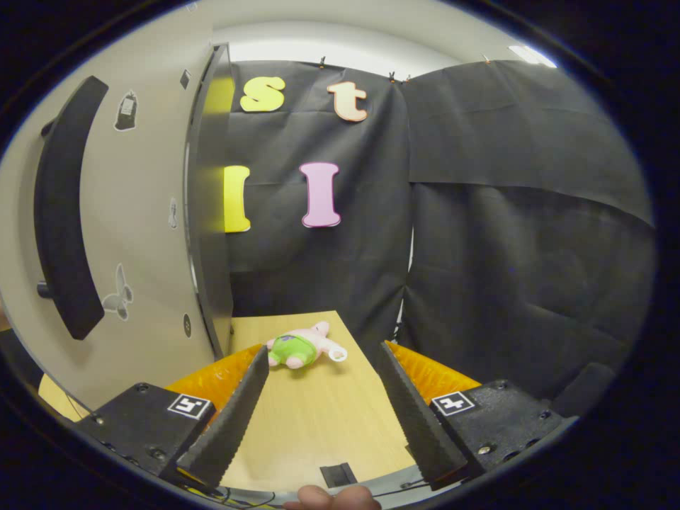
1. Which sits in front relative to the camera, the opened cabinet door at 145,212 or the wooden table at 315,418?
opened cabinet door
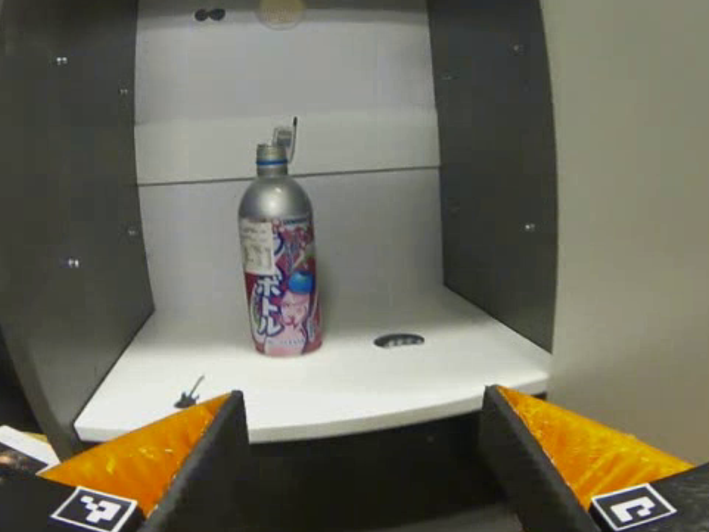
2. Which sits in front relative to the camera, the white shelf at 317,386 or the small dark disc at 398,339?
white shelf
